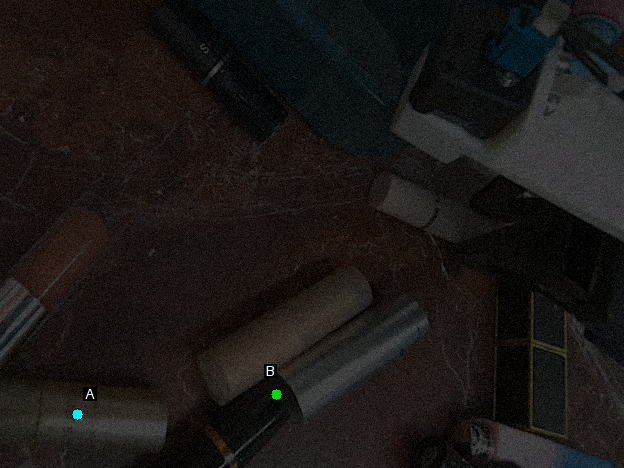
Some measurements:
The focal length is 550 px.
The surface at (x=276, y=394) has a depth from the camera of 9.2 inches.
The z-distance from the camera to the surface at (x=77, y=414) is 7.5 inches.
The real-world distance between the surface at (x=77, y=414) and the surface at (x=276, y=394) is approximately 3.2 inches.
